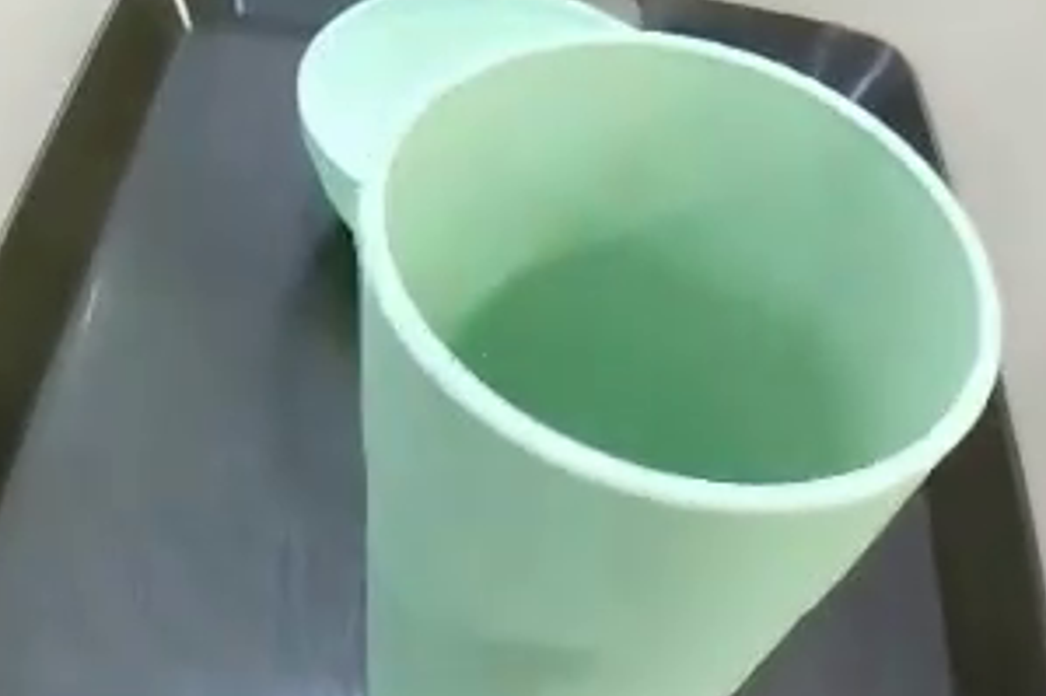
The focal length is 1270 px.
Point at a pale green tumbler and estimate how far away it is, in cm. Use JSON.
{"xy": [687, 309], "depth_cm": 21.9}
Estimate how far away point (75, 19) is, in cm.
45.5
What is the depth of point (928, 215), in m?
0.171
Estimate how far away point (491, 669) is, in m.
0.186
